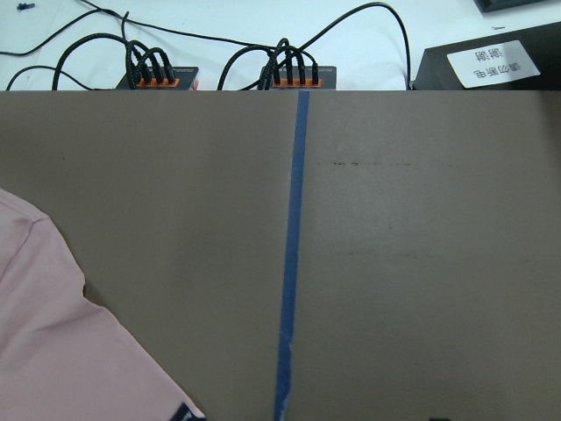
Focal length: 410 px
Operator: What's the depth of pixel (5, 279) in this frame? Round it.
Robot: 32 cm
Operator: What's the depth of pixel (360, 124) in this frame? Round it.
Robot: 36 cm
Operator: What's the depth of pixel (474, 195) in this frame? Round it.
Robot: 32 cm
Operator: What's the depth of pixel (269, 170) in this frame? Round it.
Robot: 35 cm
